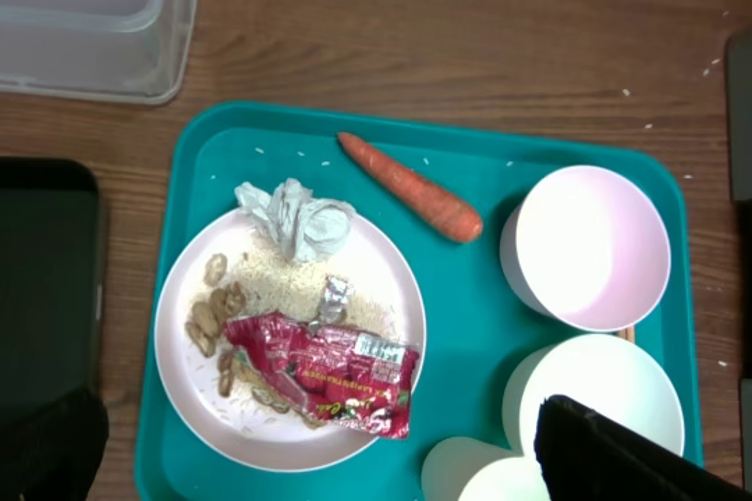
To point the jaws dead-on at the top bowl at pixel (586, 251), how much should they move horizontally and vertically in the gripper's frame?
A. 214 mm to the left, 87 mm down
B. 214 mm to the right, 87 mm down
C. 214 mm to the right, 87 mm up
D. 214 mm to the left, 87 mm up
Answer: B
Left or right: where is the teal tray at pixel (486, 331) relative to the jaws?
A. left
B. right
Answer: B
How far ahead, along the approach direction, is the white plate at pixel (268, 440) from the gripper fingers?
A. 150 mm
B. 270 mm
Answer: A
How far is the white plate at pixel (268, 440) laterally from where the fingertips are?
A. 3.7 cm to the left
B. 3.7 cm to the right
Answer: A
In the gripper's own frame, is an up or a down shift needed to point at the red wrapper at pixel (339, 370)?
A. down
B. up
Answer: A
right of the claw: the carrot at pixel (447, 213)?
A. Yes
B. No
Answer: A
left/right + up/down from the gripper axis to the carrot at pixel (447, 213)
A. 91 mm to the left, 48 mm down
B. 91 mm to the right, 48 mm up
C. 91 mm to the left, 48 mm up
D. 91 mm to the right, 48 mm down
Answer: D
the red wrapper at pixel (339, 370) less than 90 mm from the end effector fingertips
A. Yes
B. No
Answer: B
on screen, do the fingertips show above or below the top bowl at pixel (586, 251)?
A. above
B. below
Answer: B
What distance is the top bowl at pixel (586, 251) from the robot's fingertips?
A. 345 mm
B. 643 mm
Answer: A
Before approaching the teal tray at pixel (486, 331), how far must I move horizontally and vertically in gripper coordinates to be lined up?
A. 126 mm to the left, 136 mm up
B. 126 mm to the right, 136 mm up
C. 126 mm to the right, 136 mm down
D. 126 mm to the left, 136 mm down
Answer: C
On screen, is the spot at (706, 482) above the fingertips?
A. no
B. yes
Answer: A
